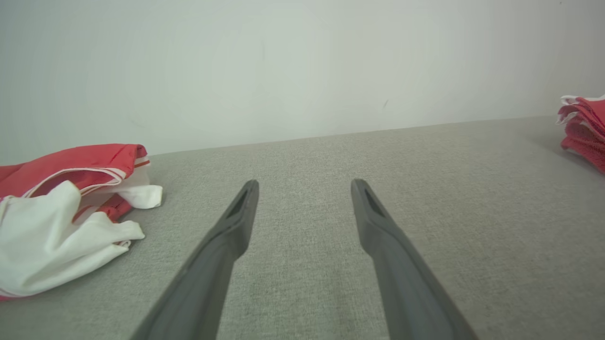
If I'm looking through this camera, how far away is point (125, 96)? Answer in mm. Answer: 484 millimetres
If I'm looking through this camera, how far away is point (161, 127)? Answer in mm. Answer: 524 millimetres
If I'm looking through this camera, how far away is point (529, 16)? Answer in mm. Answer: 460 millimetres
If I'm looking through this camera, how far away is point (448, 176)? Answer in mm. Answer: 256 millimetres
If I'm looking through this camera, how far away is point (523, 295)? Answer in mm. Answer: 149 millimetres
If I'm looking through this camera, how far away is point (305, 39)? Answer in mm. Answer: 458 millimetres
